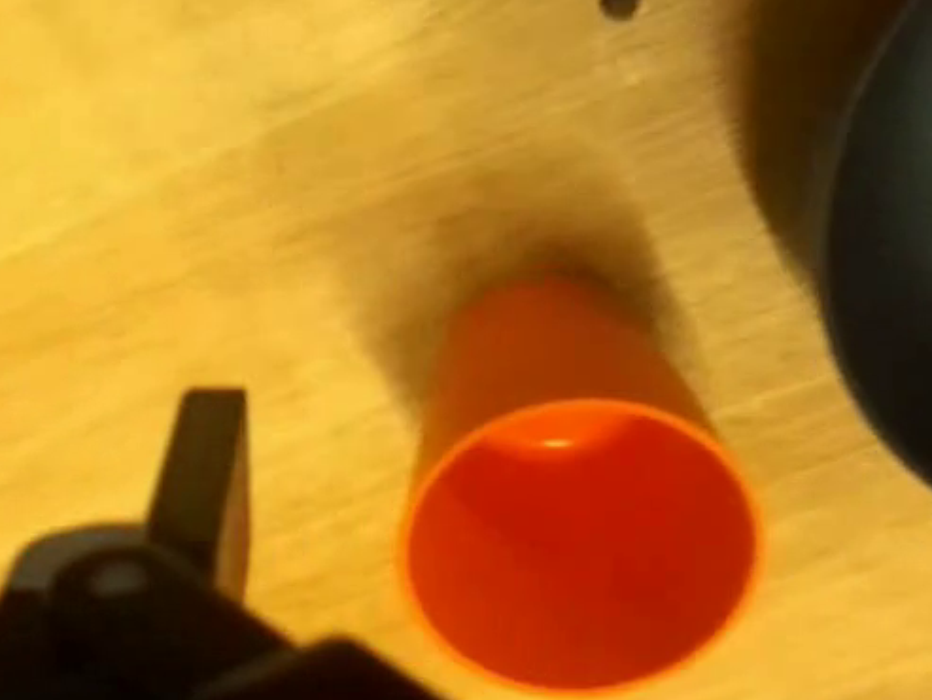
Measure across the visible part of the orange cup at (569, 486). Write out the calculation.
Actual size ≈ 7.4 cm
Opposite edges: (405, 584), (699, 410)
Size in the image = sqrt((699 - 405)^2 + (584 - 410)^2) = 342 px
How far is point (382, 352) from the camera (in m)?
0.369
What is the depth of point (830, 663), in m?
0.407
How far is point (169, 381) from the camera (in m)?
0.376
